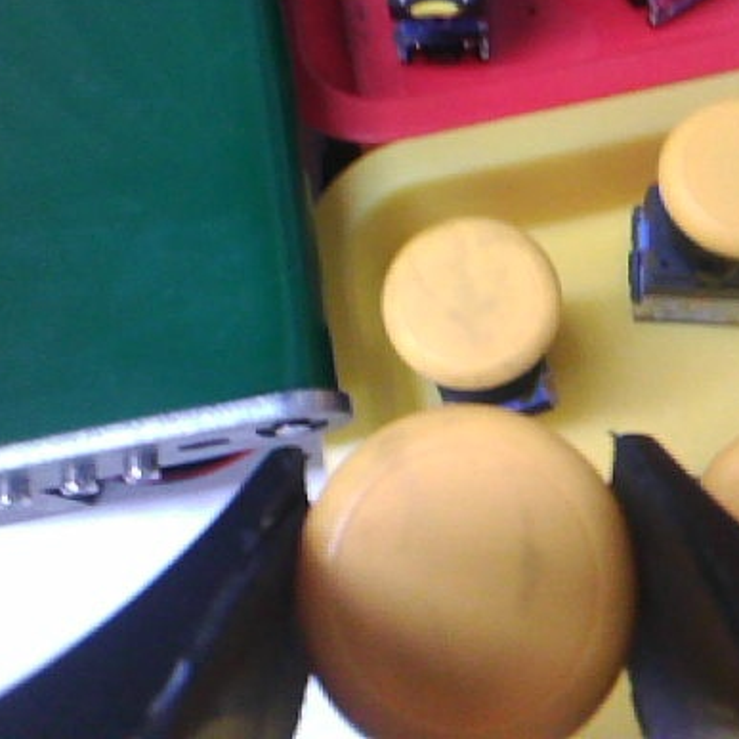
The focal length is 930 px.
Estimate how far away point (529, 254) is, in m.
0.202
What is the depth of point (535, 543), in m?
0.095
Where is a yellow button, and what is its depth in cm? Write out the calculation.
Location: (464, 571)
Edge pixels: (298, 571), (631, 571)
Apparent span = 631 - 298 = 333 px
Physical span ≈ 3.4 cm
Depth = focal length * physical span / apparent span = 930 * 3.4 / 333 = 9.5 cm
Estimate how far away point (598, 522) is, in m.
0.096
